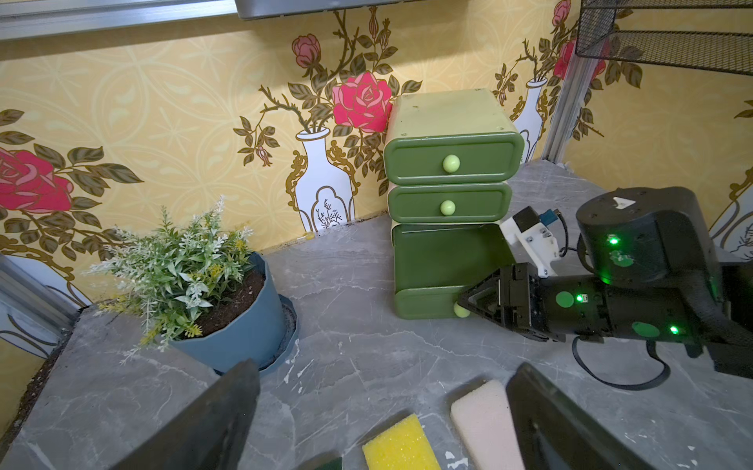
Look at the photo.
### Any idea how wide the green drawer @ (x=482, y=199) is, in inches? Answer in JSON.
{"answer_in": 2.5}

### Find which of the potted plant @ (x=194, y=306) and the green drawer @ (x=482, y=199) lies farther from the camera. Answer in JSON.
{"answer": "green drawer"}

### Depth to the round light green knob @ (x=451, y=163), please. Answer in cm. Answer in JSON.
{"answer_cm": 37.7}

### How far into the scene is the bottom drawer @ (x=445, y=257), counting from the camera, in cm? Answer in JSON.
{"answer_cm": 41.2}

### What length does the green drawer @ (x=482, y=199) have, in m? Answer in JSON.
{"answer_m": 0.193}

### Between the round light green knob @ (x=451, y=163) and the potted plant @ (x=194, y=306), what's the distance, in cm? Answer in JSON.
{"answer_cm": 34.6}

